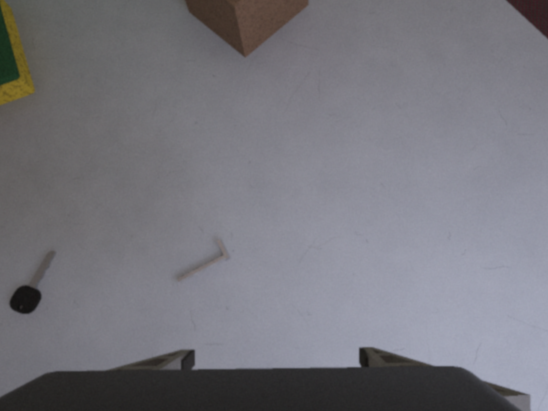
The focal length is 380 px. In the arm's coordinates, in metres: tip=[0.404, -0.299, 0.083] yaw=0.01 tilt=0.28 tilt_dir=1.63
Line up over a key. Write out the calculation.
Key: pixel (31, 291)
Where the gripper would land: (289, 352)
Error right in the picture ≈ -0.203 m
Error up in the picture ≈ 0.048 m
Picture right, in the arm's axes = (cos(yaw), sin(yaw)) = (cos(0.01), sin(0.01)) = (1.000, 0.010)
Picture up, in the arm's axes = (-sin(yaw), cos(yaw)) = (-0.010, 1.000)
Move = error right · picture right + error up · picture up = -0.203 · (1.000, 0.010) + 0.048 · (-0.010, 1.000) = (-0.203, 0.046) m
New position = tip + move = (0.404, -0.299) + (-0.203, 0.046) = (0.201, -0.253) m
Length of the move = √((-0.203)² + 0.046²) = 0.208 m
Lined up already (within 0.02 m)? 0.208 ≥ 0.02, so no
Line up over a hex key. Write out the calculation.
Hex key: pixel (207, 265)
Where the gripper would land: (289, 352)
Error right in the picture ≈ -0.065 m
Error up in the picture ≈ 0.067 m
Picture right, in the arm's axes = (cos(yaw), sin(yaw)) = (cos(0.01), sin(0.01)) = (1.000, 0.010)
Picture up, in the arm's axes = (-sin(yaw), cos(yaw)) = (-0.010, 1.000)
Move = error right · picture right + error up · picture up = -0.065 · (1.000, 0.010) + 0.067 · (-0.010, 1.000) = (-0.066, 0.066) m
New position = tip + move = (0.404, -0.299) + (-0.066, 0.066) = (0.338, -0.233) m
Length of the move = √((-0.066)² + 0.066²) = 0.093 m
Lined up already (within 0.02 m)? 0.093 ≥ 0.02, so no
